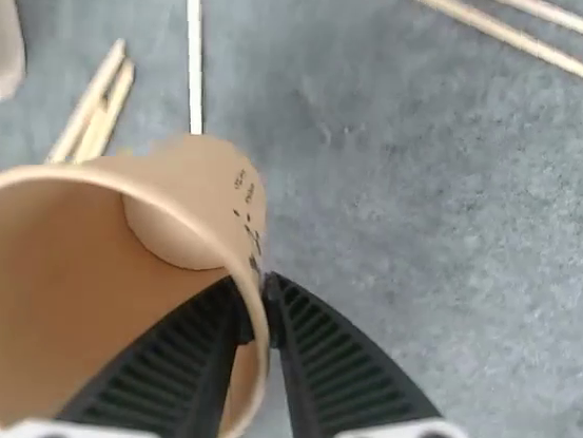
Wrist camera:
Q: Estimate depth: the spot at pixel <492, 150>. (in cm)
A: 27.3 centimeters
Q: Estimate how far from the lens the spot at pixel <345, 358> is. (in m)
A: 0.099 meters
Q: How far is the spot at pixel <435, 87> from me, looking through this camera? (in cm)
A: 26.5 centimeters
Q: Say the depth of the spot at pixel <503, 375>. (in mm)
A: 296 millimeters
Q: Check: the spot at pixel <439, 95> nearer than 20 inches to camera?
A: yep
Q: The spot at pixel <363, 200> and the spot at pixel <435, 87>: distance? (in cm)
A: 7.5 centimeters
